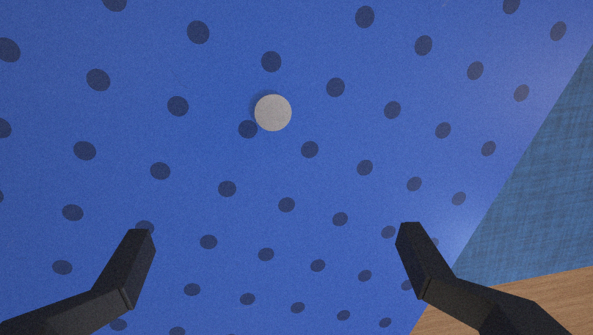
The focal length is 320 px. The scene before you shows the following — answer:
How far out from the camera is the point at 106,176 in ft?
0.560

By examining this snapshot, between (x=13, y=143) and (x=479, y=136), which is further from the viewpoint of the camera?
(x=479, y=136)

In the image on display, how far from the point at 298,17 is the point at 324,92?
4.1cm

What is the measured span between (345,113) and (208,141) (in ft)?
0.258

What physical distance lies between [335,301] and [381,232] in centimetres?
6.4

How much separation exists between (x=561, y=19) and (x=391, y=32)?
0.342 feet

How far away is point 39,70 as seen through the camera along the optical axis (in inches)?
5.80

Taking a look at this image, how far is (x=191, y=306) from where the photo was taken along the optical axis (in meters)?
0.213

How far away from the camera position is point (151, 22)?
5.86 inches

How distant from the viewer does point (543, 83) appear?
20.1cm

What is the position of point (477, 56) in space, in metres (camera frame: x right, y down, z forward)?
(0.104, -0.064, 0.186)

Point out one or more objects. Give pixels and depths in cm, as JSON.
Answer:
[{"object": "coin", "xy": [272, 112], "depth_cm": 17.3}]

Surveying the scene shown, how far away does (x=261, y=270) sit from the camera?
212 millimetres

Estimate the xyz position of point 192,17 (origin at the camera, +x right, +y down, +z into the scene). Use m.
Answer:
(-0.050, -0.072, 0.151)

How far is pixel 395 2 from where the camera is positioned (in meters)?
0.167

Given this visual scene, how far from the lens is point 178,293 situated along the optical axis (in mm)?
207

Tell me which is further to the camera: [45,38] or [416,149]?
[416,149]
